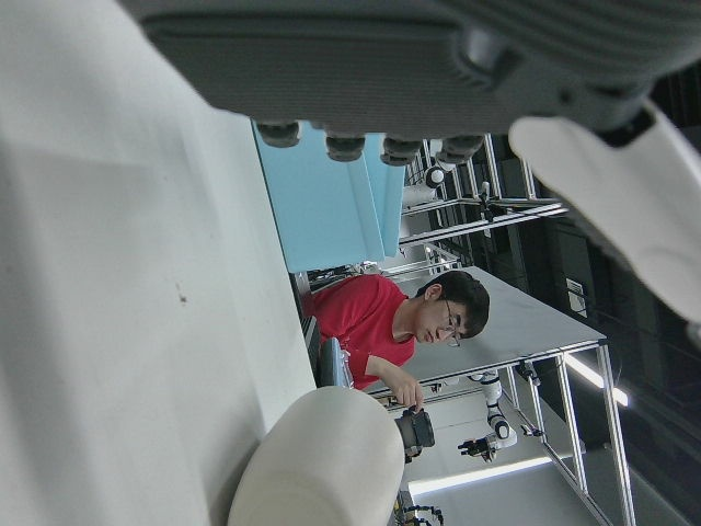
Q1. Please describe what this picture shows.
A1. The picture is a sideways view past a dark ribbed robotic hand and a pale surface, showing someone in a red shirt and glasses near a light blue object, with metal frames and robotic arms in the background.

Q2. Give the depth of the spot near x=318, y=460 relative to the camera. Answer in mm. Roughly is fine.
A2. about 212 millimetres

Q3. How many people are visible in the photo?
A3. One person.

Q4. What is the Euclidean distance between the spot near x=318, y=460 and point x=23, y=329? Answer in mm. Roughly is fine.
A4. about 132 millimetres

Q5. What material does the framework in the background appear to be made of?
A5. It appears to be made of metal.

